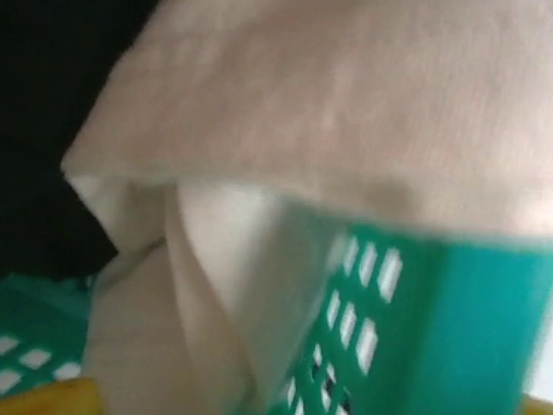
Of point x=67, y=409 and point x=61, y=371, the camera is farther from point x=61, y=371.
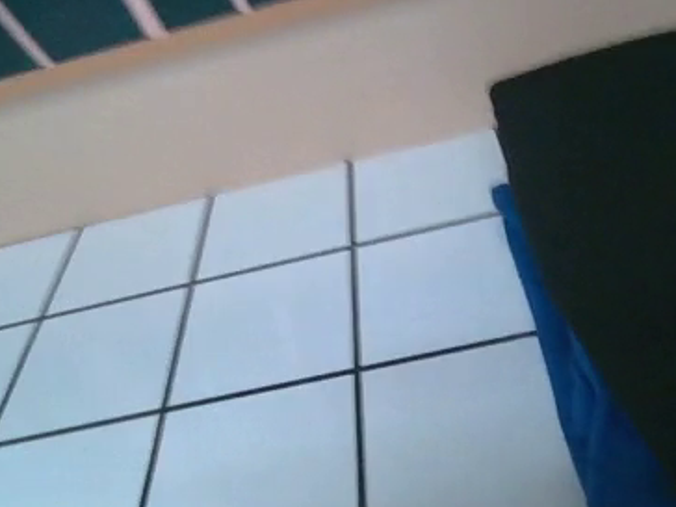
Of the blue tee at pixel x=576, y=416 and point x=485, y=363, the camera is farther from point x=485, y=363.
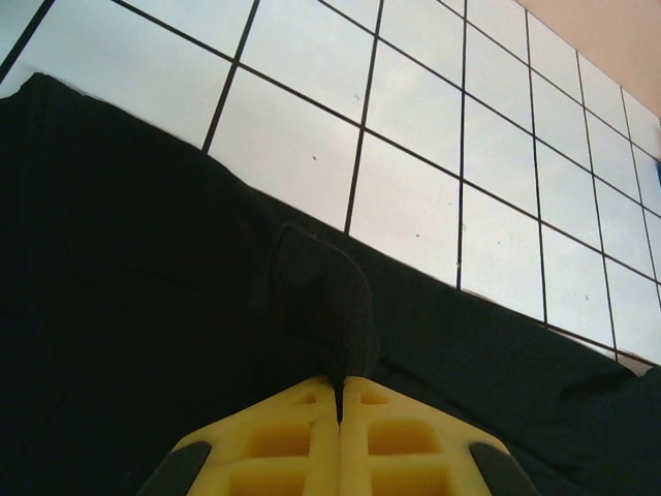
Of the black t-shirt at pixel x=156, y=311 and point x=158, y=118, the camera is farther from point x=158, y=118.
